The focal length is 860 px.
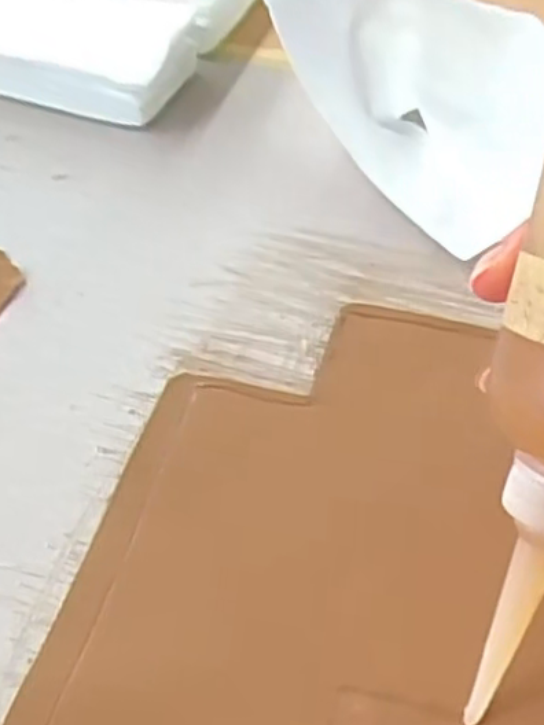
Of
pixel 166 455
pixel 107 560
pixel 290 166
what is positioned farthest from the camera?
pixel 290 166

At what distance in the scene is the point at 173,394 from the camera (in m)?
0.331

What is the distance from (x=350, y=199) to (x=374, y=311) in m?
0.063

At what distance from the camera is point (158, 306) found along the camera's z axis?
1.187 feet

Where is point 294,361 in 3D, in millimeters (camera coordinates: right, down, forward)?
(9, 0, 340)

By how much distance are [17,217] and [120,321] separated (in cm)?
7.7

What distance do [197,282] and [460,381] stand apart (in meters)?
0.118

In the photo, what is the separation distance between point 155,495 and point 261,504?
0.037m

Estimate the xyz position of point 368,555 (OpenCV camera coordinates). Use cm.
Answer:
(3.2, 6.4, 28.0)

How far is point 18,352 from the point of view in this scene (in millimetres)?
346

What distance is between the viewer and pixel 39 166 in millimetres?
421

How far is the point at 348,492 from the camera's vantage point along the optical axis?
297 millimetres

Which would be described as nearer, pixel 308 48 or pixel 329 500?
pixel 329 500

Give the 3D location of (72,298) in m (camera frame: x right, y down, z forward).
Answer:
(-0.080, -0.024, 0.365)

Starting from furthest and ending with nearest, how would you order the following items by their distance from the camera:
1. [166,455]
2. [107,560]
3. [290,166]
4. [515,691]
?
[290,166]
[166,455]
[107,560]
[515,691]

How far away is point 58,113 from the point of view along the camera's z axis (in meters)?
0.444

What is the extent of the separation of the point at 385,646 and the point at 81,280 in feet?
0.651

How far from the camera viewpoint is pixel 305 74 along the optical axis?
418mm

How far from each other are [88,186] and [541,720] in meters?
0.297

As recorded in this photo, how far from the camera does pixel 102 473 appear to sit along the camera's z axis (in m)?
0.307

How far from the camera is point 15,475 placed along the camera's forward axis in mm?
306

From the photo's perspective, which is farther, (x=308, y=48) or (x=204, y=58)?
(x=204, y=58)

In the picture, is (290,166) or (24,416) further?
(290,166)
